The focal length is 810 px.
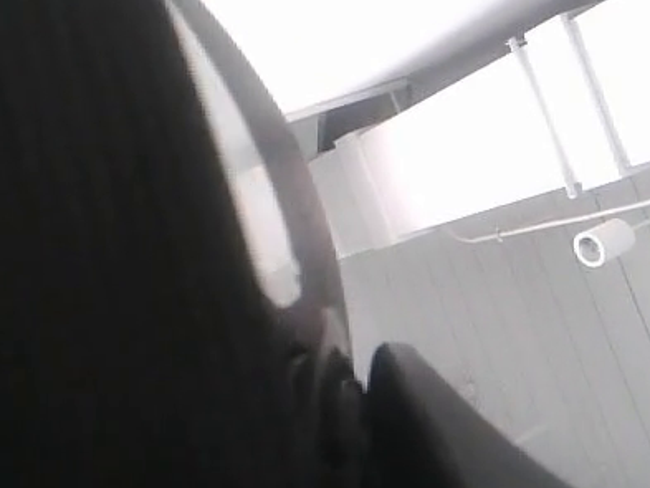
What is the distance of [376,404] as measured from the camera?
0.11 m

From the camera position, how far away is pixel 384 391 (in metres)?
0.11

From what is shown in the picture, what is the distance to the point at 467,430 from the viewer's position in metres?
0.09

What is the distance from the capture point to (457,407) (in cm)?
9.8

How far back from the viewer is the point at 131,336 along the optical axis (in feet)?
0.22
